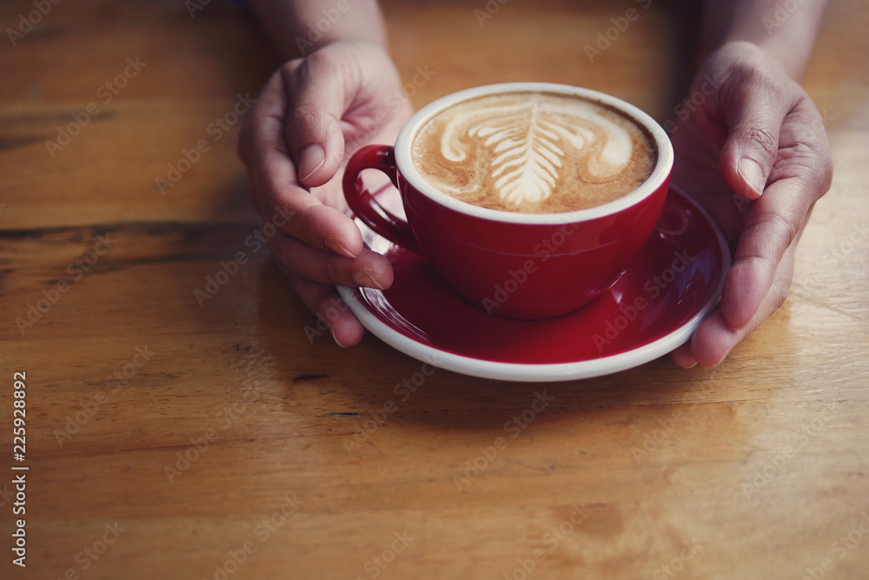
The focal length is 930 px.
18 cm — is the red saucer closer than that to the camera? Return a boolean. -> false
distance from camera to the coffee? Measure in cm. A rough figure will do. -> 37 cm
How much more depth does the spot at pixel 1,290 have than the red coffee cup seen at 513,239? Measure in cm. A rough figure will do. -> 8 cm
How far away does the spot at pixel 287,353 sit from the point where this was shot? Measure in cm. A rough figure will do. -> 37 cm
